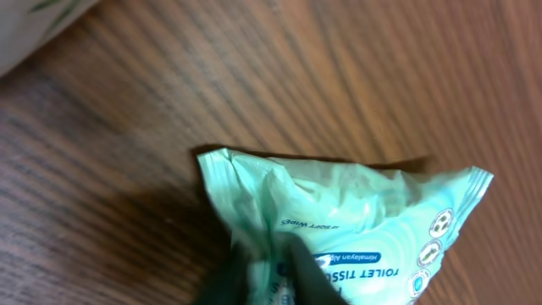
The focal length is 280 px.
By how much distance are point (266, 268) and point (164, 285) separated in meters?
0.04

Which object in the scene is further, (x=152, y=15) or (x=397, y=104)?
(x=397, y=104)

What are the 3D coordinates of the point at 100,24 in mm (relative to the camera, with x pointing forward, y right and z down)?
(68, -42, -31)

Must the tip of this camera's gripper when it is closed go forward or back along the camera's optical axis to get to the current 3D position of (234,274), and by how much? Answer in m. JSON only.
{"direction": "back", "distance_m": 0.028}

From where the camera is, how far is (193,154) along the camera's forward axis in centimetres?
8.8

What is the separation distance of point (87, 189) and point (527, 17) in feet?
0.74

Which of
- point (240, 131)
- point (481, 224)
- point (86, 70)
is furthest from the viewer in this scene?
point (481, 224)

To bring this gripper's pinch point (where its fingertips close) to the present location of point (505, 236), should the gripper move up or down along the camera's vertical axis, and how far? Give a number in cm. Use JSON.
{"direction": "down", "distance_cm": 3.6}

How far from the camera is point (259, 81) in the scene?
0.298 feet

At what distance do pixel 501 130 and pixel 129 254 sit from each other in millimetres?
217

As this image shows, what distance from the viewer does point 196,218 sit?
0.310ft

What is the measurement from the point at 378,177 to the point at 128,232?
9.5 centimetres

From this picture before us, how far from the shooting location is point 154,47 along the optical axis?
7.4 cm

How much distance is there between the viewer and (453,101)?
0.465 ft

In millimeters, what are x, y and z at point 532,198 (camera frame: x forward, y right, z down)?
(229, 222, 40)

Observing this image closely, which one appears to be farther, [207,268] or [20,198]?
[207,268]

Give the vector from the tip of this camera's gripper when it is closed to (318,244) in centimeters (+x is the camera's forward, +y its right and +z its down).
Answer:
(0.4, 1.8, -0.1)

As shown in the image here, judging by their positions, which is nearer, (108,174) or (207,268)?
(108,174)

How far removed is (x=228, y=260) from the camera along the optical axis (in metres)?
0.07

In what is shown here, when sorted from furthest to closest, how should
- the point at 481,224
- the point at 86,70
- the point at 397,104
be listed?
the point at 481,224 > the point at 397,104 > the point at 86,70

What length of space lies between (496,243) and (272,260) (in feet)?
0.75

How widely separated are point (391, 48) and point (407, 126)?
0.128ft

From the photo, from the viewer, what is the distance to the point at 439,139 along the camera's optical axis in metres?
0.14

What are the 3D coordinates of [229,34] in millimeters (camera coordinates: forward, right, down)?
(82, -12, -35)

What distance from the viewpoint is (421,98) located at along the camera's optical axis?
0.13 m

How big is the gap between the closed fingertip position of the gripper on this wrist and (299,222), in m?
0.01

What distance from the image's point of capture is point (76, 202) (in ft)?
0.25
